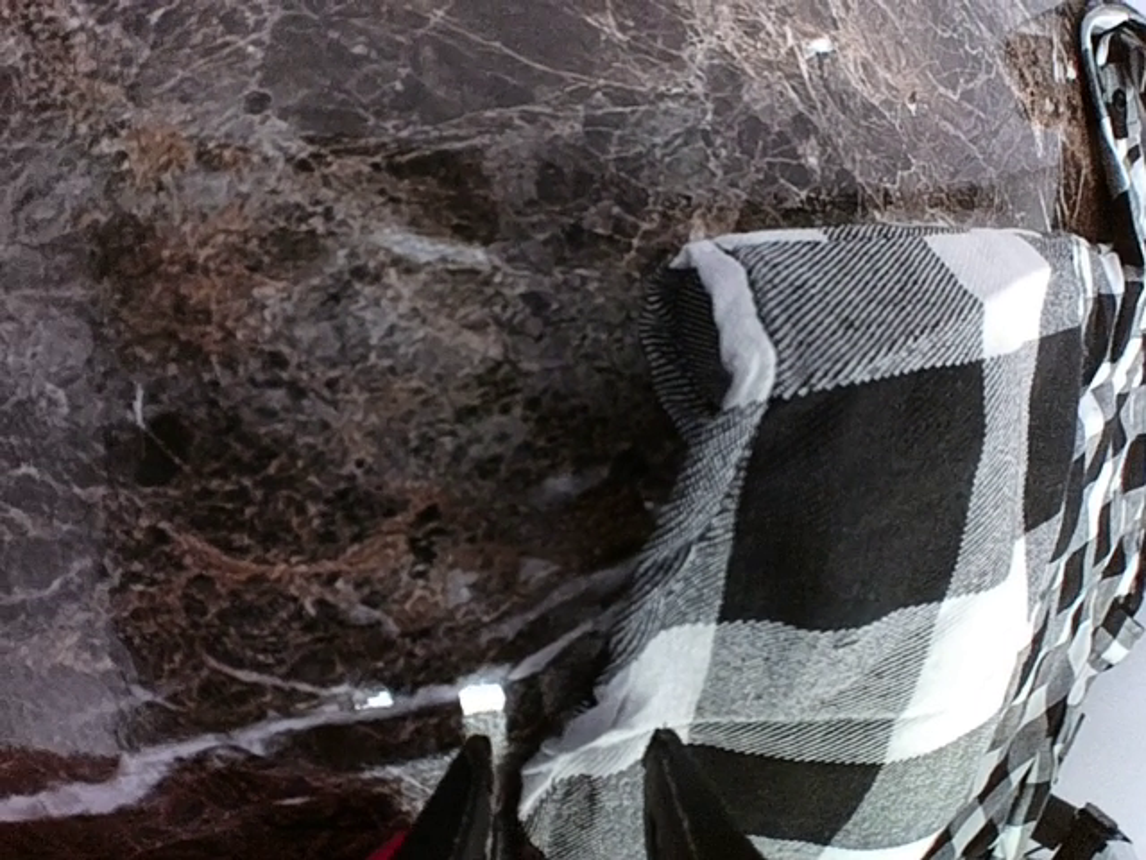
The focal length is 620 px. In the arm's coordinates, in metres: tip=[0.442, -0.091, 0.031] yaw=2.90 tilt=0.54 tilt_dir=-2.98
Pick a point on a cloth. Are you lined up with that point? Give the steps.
Cloth: pixel (885, 592)
Going straight down, the gripper lands at: (563, 746)
Offset right in the image: about 0.040 m
Offset up in the image: about 0.030 m
Image right, in the arm's axes = (cos(yaw), sin(yaw)) = (cos(2.90), sin(2.90)) = (-0.971, 0.239)
Image up, in the arm's axes = (-sin(yaw), cos(yaw)) = (-0.239, -0.971)
Move = offset right * image right + offset up * image up = 0.040 * (-0.971, 0.239) + 0.030 * (-0.239, -0.971) = (-0.046, -0.020) m
New position = tip + move = (0.442, -0.091) + (-0.046, -0.020) = (0.396, -0.111) m
Distance to move = sqrt((-0.046)^2 + (-0.020)^2) = 0.050 m
Lined up (within 0.02 m)? 0.050 >= 0.02, so no
